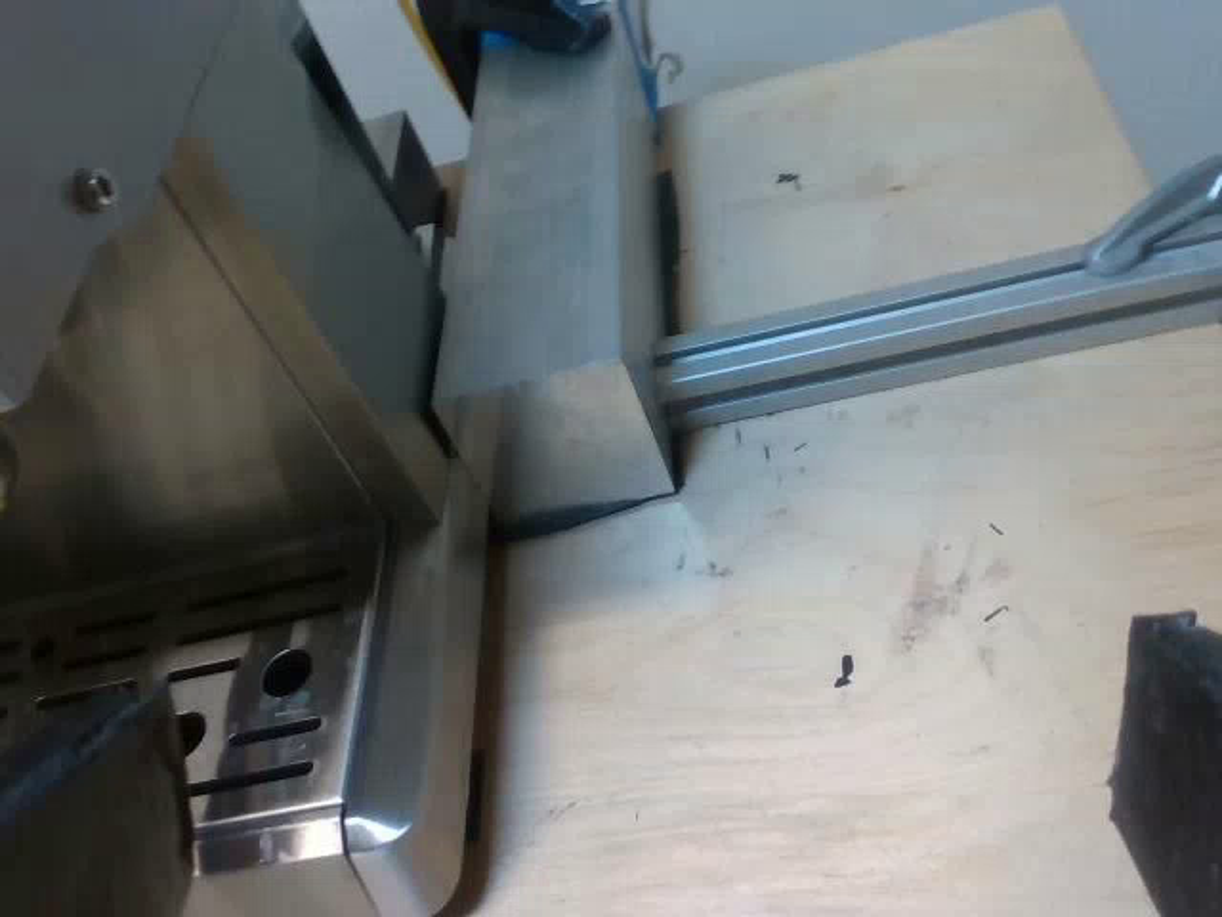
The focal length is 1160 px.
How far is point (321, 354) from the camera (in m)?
0.383
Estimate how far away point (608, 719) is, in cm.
42.2
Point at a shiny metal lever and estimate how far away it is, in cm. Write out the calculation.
Pixel: (1161, 214)
Opposite edges: (1145, 199), (1169, 238)
Size in pixels = sqrt((1169 - 1145)^2 + (238 - 199)^2) = 46 px
Physical size ≈ 1.9 cm
Depth = focal length * physical size / size in pixels = 1160 * 1.9 / 46 = 47.9 cm
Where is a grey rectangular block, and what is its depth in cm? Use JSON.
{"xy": [554, 249], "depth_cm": 48.4}
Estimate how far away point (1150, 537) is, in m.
0.409
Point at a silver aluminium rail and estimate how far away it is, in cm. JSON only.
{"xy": [917, 335], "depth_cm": 47.0}
